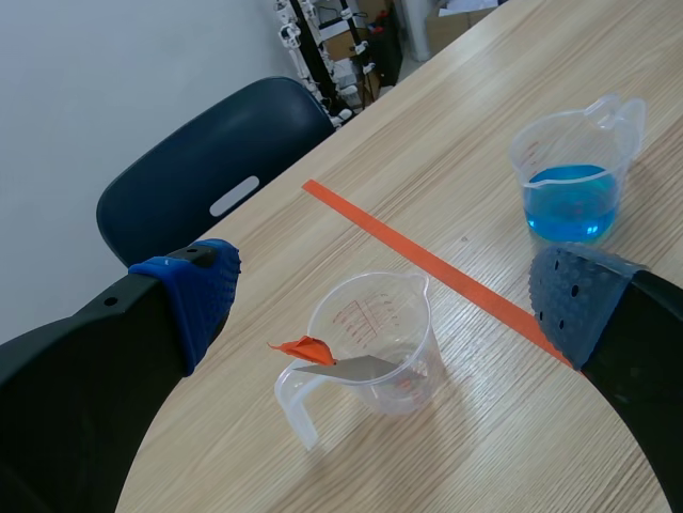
whether the spot at x=597, y=34 is farther from the viewer than the spot at x=101, y=50
Reply YES or NO. Answer: NO.
Verify: the spot at x=370, y=289 has smaller depth from the camera than the spot at x=27, y=113. Reply YES or NO. Answer: YES.
Would the spot at x=408, y=333 be farther from the viewpoint than the spot at x=2, y=279? Reply YES or NO. Answer: NO.
Depth reading at the spot at x=453, y=449? Roughly is fine. Answer: Roughly 30 cm.
